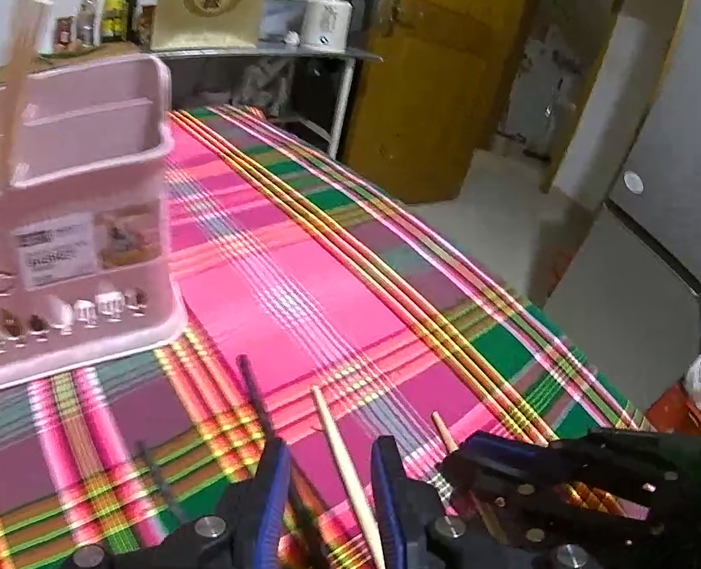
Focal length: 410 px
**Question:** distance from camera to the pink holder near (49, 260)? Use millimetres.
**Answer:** 142

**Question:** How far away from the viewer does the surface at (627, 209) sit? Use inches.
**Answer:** 35.5

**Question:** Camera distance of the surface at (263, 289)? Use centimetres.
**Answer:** 25.2

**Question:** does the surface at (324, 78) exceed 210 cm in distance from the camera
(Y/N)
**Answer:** N

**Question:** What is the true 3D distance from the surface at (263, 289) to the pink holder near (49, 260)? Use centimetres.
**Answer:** 13.4

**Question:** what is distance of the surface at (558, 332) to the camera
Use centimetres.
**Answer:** 29.1

